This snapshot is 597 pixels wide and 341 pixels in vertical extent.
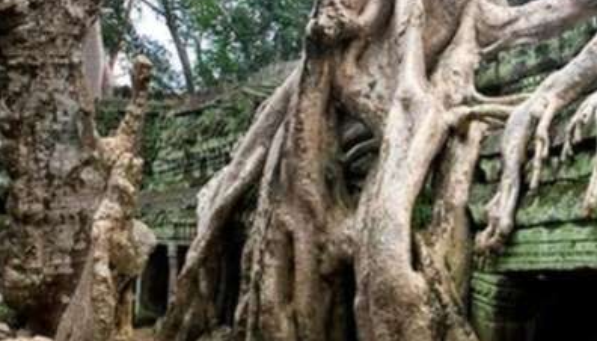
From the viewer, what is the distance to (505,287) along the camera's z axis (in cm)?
438

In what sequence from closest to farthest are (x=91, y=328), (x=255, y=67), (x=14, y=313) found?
1. (x=91, y=328)
2. (x=14, y=313)
3. (x=255, y=67)

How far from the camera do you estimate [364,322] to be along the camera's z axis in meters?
4.55

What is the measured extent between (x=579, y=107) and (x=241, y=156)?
10.7ft

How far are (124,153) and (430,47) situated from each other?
12.7ft

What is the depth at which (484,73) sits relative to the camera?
549 cm

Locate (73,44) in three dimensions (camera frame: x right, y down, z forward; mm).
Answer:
(-758, -425, 2709)

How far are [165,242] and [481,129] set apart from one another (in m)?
5.02

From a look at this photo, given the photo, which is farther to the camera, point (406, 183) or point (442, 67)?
point (442, 67)

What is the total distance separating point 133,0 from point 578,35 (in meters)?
12.9

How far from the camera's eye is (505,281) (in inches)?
172

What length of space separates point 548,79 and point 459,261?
1244 millimetres

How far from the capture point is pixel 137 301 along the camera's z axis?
9.50m

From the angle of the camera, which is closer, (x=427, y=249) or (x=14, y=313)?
(x=14, y=313)

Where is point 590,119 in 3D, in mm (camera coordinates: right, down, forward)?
(1555, -273, 3914)

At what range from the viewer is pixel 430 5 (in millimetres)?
6093

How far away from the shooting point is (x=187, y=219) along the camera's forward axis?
8.60m

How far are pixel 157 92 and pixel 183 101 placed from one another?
331 centimetres

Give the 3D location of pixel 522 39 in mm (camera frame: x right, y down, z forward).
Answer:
(1632, -954, 5427)

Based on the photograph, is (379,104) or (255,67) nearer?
(379,104)

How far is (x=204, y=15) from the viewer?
16.1 metres

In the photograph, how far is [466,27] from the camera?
5.82 meters

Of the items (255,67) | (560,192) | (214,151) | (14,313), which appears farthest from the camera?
(255,67)
